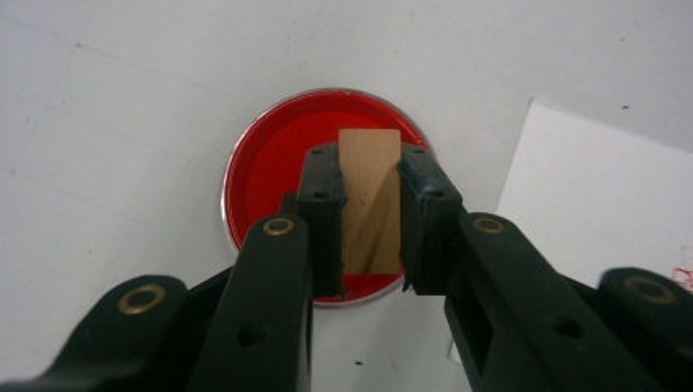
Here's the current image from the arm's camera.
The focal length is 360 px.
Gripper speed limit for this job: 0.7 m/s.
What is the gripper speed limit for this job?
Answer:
0.7 m/s.
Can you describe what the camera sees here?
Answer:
Two dark gripper fingers hold a rectangular wooden block above a round, shallow container. They are over a pale surface with a few small dark specks. A sheet of white paper lies off to the right.
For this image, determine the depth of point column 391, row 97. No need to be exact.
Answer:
14 centimeters.
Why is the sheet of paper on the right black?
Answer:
It isn't black; it's white.
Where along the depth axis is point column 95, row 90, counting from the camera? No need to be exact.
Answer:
15 centimeters.
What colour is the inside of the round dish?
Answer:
The inside of the round dish is red.
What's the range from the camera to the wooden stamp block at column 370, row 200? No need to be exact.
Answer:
10 centimeters.
